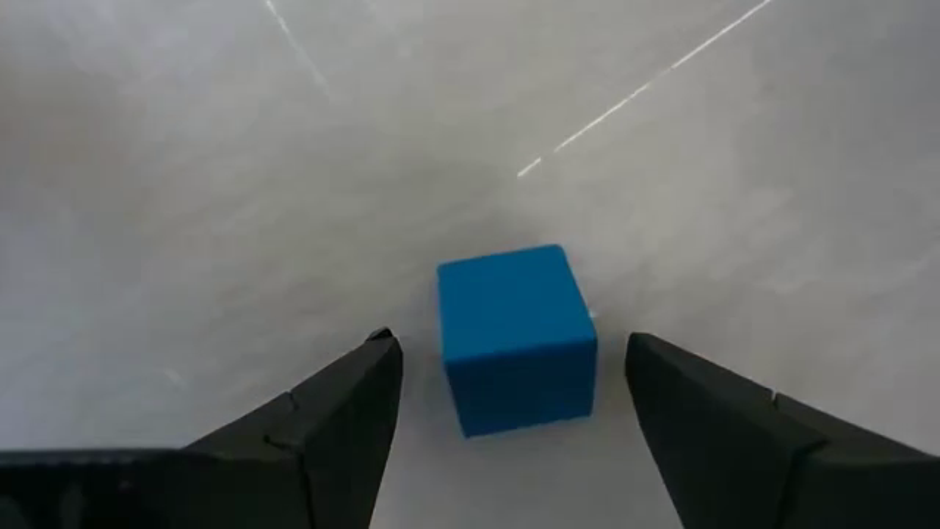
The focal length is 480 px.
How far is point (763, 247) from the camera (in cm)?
12.0
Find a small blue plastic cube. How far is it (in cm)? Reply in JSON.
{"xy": [516, 338], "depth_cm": 9.8}
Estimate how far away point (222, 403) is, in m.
0.118
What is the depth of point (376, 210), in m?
0.121
